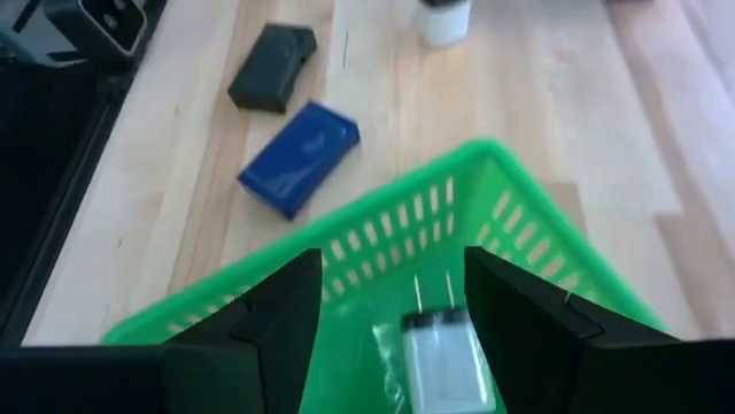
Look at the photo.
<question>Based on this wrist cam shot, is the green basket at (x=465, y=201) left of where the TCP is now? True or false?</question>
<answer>False</answer>
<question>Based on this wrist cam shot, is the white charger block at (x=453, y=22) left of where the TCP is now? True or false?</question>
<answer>False</answer>
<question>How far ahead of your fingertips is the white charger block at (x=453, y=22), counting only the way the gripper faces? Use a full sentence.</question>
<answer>Counting only the direction the gripper points, the white charger block at (x=453, y=22) is ahead of the jaw tips by 15.3 cm.</answer>
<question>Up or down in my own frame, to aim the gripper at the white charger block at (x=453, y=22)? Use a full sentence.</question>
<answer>For pointing at the white charger block at (x=453, y=22), the required vertical shift in the gripper's frame is up.</answer>
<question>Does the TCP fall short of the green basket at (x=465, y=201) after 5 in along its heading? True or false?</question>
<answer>False</answer>
